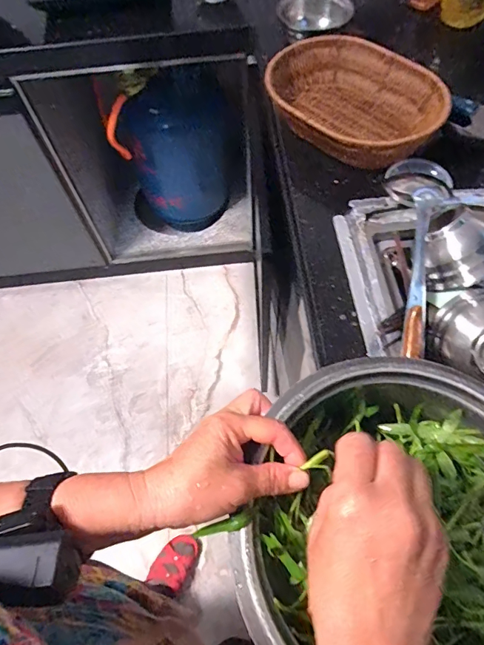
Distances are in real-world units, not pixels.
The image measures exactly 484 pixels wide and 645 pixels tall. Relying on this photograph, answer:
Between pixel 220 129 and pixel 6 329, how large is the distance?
950 millimetres

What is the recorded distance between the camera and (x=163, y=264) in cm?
147.4

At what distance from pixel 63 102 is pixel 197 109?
1.139ft

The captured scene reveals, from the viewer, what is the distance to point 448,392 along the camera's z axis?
340mm

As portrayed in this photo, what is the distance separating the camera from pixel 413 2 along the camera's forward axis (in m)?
0.822

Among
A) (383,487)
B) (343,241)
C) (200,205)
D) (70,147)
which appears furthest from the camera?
(200,205)

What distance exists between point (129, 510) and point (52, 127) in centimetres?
113.7

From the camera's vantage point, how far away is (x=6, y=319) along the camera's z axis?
1391 millimetres

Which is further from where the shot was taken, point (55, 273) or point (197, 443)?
point (55, 273)

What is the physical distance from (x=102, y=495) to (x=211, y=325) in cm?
111.0

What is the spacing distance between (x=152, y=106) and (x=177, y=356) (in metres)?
0.731

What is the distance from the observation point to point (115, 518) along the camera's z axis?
10.35 inches

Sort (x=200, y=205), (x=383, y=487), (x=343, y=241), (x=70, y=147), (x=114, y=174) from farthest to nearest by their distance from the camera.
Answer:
(x=200, y=205), (x=114, y=174), (x=70, y=147), (x=343, y=241), (x=383, y=487)

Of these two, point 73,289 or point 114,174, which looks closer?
point 114,174

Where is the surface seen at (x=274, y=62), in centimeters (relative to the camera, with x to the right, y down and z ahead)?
(5.0, -40.6, 64.7)

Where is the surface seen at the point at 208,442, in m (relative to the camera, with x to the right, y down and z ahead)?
(-0.023, 0.082, 0.282)

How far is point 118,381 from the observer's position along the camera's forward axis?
1.310m

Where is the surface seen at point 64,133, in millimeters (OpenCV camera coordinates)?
(-488, -519, 1137)

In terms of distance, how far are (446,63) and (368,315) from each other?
0.726 m

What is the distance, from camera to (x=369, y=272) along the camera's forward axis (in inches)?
21.54

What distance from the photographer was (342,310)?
1.674 feet

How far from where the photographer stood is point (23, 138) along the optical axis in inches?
41.09
